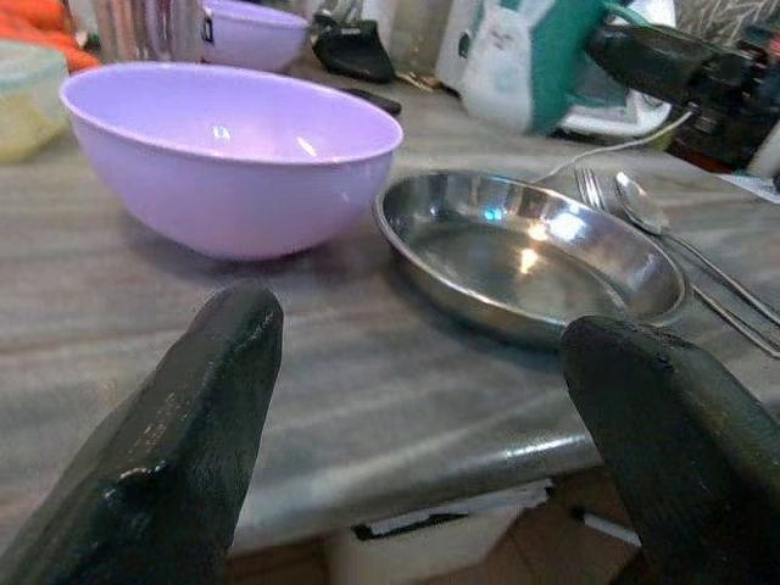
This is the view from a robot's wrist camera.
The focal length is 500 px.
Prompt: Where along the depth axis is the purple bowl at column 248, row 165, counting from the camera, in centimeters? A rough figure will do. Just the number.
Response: 17

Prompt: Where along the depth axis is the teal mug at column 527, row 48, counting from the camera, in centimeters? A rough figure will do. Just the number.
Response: 28

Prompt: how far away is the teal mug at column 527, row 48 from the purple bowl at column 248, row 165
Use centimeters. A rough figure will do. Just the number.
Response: 19

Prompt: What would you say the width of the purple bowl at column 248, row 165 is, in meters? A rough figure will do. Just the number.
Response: 0.12

